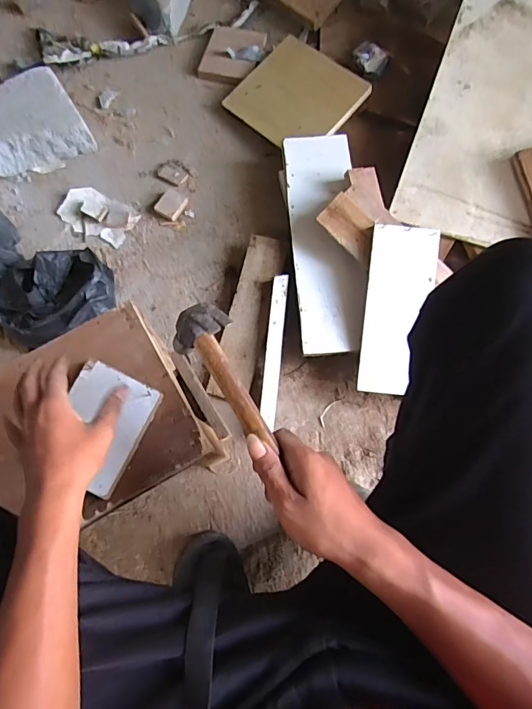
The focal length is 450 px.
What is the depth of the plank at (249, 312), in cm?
77.0
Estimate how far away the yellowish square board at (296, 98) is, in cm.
88.3
